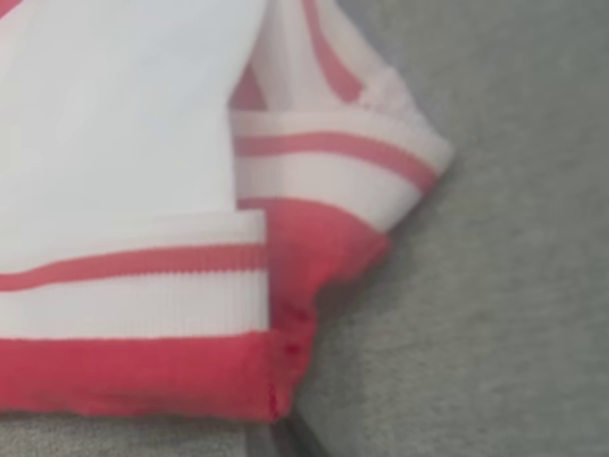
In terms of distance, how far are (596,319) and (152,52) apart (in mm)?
92

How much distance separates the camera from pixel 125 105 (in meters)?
0.130

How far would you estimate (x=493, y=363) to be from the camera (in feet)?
0.298

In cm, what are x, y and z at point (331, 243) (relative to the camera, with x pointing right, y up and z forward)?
(0.4, -0.2, 10.1)

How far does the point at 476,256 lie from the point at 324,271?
0.020m

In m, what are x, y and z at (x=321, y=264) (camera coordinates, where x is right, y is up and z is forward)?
(0.002, -0.005, 0.101)

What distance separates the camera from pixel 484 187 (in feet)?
0.332

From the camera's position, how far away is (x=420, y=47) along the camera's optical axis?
116mm

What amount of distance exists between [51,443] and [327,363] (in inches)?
2.41

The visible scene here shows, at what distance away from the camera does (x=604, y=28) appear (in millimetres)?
103

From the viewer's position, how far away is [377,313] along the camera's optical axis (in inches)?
3.95

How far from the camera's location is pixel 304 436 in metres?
0.093

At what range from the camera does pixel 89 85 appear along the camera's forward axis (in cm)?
14.1

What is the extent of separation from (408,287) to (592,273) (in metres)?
0.021

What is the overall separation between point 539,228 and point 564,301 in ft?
0.034

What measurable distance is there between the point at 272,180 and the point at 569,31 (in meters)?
0.044

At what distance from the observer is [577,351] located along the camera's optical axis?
0.087 meters

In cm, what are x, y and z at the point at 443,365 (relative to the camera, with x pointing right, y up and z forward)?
(1.8, -1.8, 9.3)
